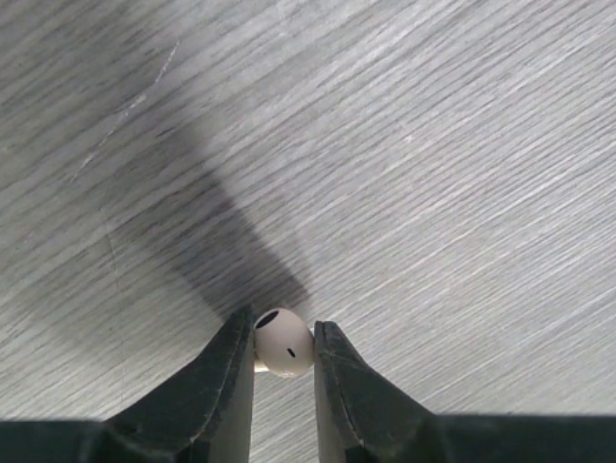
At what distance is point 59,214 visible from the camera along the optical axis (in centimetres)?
11.3

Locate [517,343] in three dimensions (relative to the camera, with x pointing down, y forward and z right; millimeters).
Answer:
(42, 202, 79)

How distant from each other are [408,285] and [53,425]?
138 mm

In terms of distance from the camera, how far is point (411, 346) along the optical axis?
0.593 feet

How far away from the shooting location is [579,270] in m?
0.188

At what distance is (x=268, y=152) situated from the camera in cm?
12.1

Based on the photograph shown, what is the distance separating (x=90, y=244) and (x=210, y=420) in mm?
61

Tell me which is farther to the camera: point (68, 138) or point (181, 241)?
point (181, 241)

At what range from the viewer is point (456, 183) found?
0.479 ft

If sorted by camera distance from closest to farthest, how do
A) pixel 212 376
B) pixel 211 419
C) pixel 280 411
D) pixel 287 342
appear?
pixel 211 419
pixel 212 376
pixel 287 342
pixel 280 411

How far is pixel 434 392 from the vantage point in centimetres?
20.2

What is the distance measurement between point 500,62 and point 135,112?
3.28 inches

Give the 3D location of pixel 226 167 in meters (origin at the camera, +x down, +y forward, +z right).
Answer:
(-0.014, 0.120, -0.018)

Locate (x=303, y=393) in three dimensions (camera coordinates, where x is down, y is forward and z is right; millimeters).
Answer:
(54, 176, -1)

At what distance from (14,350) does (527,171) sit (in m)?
0.142

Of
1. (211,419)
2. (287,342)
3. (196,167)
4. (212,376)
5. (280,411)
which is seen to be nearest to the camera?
(211,419)

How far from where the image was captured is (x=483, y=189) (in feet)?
0.493

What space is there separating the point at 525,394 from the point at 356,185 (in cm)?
14.8

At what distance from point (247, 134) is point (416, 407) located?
2.63 inches

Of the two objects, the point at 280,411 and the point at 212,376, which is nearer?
the point at 212,376

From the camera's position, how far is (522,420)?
3.3 centimetres

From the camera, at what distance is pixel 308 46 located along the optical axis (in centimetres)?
11.1

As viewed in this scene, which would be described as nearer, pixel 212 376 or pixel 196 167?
pixel 212 376
